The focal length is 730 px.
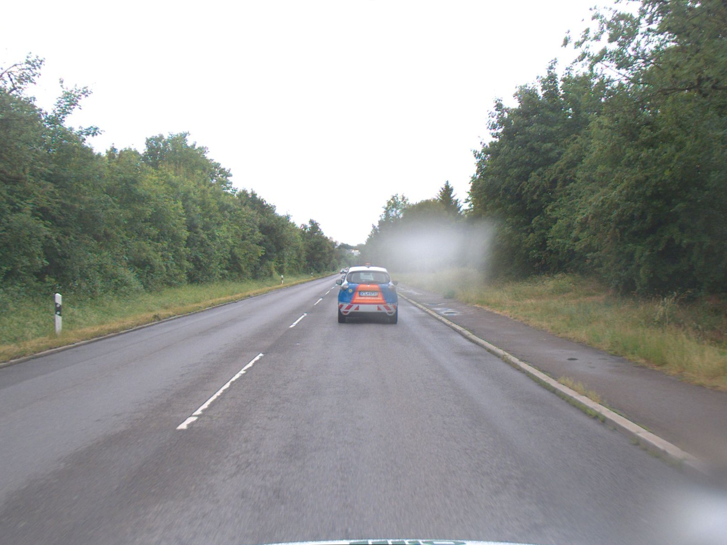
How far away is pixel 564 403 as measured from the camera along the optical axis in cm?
855

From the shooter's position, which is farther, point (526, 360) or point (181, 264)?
point (181, 264)

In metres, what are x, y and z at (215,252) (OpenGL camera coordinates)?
(-10.85, 1.41, -53.83)

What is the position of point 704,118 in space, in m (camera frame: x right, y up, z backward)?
(9.18, 3.94, -19.62)

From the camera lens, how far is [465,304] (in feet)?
92.4

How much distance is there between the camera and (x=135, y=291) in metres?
32.5

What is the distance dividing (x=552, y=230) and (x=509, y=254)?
4.79m

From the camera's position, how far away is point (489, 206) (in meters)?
35.5

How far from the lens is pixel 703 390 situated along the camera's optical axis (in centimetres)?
892

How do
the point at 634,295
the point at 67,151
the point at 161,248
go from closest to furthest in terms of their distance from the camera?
the point at 634,295
the point at 67,151
the point at 161,248

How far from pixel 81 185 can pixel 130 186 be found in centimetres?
708

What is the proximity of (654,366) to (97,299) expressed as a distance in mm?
22639

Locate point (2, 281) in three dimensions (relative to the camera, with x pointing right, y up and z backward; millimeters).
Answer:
(-10516, -244, -21431)

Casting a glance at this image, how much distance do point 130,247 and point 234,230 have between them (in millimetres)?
23546

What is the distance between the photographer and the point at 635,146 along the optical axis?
2101 cm

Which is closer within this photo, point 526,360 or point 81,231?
point 526,360

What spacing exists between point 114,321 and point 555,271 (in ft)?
63.8

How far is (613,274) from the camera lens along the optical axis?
2223 cm

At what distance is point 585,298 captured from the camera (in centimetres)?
2277

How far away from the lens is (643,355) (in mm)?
12262

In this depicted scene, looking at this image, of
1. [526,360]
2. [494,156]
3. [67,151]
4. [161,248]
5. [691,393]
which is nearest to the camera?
[691,393]

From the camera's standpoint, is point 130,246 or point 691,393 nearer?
point 691,393

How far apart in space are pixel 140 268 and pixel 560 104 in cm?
2157
